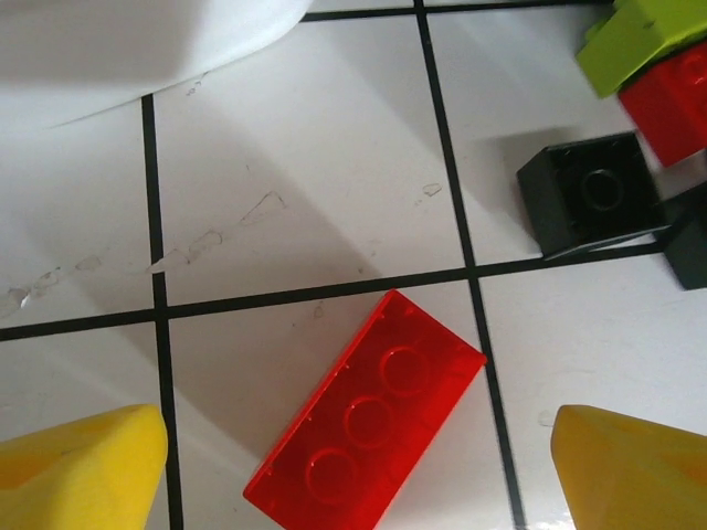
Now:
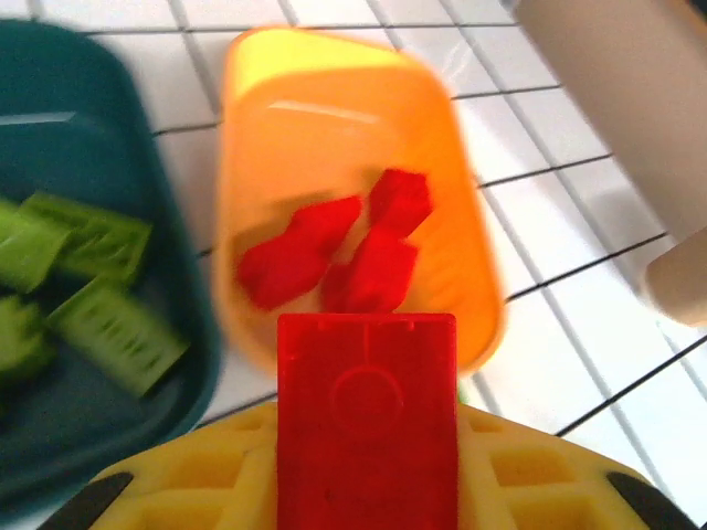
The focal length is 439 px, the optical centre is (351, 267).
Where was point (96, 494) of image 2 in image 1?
on the gripper
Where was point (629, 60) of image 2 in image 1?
out of view
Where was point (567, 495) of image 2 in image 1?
on the gripper
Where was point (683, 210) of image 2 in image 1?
out of view
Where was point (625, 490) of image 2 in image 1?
on the gripper
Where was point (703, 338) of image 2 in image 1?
out of view
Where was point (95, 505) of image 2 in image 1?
on the gripper
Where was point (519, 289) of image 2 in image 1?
out of view
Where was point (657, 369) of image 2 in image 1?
out of view
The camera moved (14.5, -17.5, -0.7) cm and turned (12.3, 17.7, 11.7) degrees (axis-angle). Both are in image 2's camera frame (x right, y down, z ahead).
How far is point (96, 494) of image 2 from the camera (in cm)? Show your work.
Match in image 1: it moves with the camera, so can't triangulate
Depth ≈ 5.7 cm
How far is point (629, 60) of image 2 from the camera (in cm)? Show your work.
Match in image 1: out of view, so can't triangulate
Depth ≈ 49.4 cm
